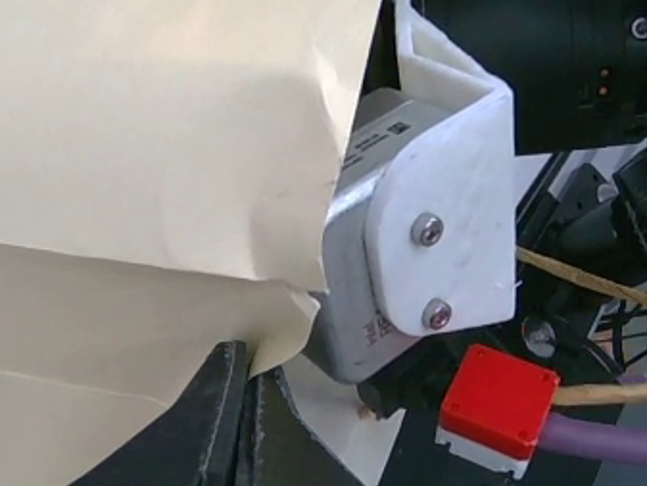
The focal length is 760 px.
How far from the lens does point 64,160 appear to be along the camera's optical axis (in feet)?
0.44

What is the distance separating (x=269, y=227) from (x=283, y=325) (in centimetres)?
1.8

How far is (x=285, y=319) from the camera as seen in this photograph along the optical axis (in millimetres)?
127

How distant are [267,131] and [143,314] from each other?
4.3 cm

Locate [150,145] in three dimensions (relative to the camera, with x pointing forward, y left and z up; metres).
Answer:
(0.130, 0.030, 0.017)

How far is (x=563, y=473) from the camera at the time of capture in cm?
48.8

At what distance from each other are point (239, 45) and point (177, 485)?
0.08m

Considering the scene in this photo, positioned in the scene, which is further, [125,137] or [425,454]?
[425,454]

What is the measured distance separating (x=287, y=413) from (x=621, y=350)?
1.673 feet

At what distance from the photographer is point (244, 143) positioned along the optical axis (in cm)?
12.6

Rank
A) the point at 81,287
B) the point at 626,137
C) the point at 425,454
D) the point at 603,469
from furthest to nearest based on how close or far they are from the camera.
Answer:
the point at 603,469 > the point at 425,454 > the point at 626,137 > the point at 81,287

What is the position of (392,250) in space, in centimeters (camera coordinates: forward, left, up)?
(13.0, -1.2, -0.1)

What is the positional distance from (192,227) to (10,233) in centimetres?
3.8

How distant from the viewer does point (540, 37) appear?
0.19m

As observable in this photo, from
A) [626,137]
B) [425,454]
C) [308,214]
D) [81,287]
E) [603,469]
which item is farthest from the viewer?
[603,469]

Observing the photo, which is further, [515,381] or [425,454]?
[425,454]

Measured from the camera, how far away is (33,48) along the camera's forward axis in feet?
0.47

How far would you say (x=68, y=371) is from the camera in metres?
0.16

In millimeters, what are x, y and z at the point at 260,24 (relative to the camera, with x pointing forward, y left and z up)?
(134, 11, 38)

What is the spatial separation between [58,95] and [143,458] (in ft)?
0.26

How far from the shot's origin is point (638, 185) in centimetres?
48.6

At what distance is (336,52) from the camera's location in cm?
12.6

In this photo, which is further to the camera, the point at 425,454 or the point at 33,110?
the point at 425,454
